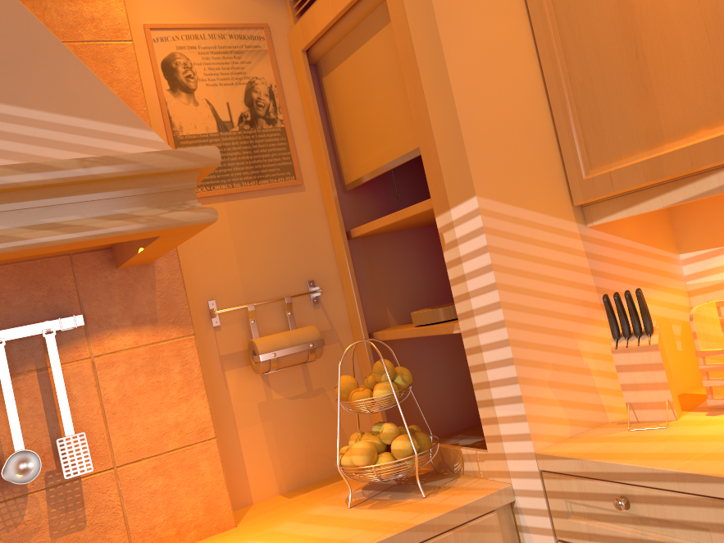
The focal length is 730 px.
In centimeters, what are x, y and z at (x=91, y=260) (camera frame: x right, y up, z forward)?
(-63, 3, 169)

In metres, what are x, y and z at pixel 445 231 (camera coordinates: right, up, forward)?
(0.19, 0.09, 1.67)

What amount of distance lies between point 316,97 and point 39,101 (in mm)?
1045

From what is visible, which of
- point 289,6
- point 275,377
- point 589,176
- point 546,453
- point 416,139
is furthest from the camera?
point 289,6

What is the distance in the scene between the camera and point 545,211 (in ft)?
5.39

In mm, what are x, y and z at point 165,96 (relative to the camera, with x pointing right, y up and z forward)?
(-535, 476, 1979)

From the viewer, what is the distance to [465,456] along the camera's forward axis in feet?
5.78

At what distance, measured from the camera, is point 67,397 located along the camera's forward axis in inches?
64.2

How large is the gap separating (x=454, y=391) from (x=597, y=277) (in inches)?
29.8

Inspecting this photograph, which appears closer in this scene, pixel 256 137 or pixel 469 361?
pixel 469 361

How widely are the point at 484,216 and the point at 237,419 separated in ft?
2.91

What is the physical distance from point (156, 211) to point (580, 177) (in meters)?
0.94

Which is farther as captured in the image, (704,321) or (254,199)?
(254,199)

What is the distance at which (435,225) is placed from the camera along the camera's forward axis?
7.72 feet

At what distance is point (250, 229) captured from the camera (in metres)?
2.05

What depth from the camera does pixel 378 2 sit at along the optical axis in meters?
1.84

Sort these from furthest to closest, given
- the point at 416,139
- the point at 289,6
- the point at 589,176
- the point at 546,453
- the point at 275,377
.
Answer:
the point at 289,6 → the point at 275,377 → the point at 416,139 → the point at 589,176 → the point at 546,453

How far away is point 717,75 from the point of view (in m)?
1.33

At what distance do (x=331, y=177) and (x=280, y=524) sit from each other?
964 mm

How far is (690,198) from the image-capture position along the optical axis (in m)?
1.45

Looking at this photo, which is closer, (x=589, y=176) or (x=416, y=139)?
(x=589, y=176)

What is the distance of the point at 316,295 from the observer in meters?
2.11

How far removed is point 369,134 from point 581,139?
2.01 feet
